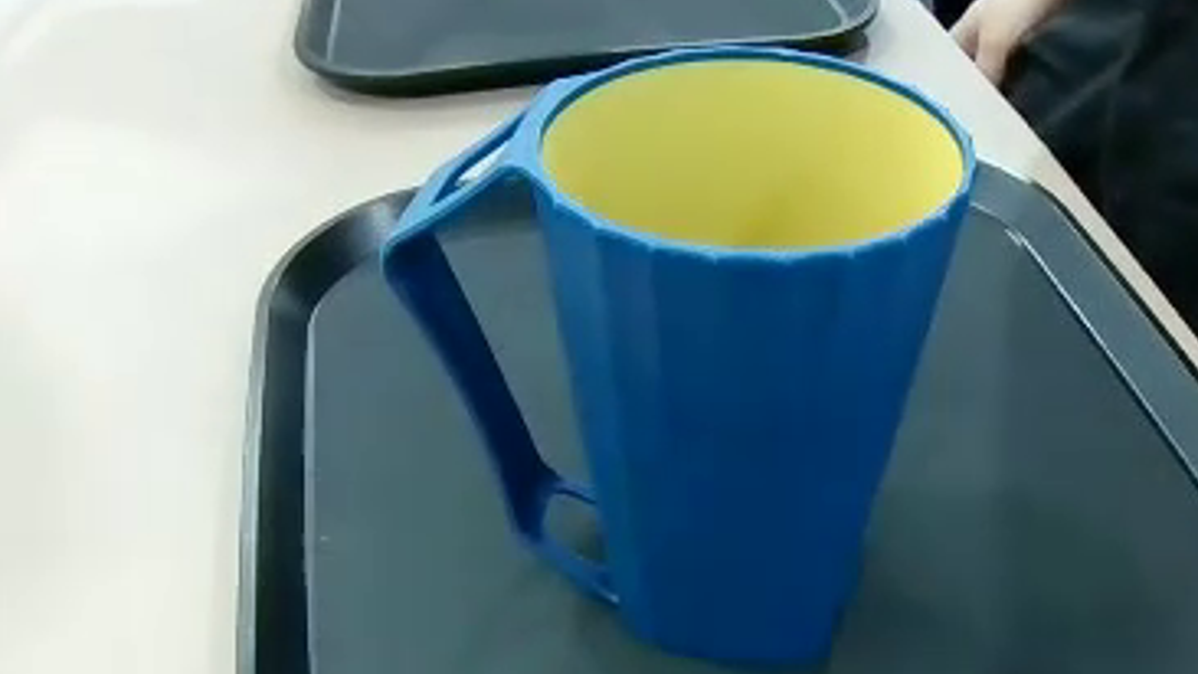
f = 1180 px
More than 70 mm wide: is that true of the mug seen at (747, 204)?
yes
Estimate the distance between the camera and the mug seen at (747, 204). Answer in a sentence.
From where the picture was taken, the mug seen at (747, 204) is about 236 mm away.
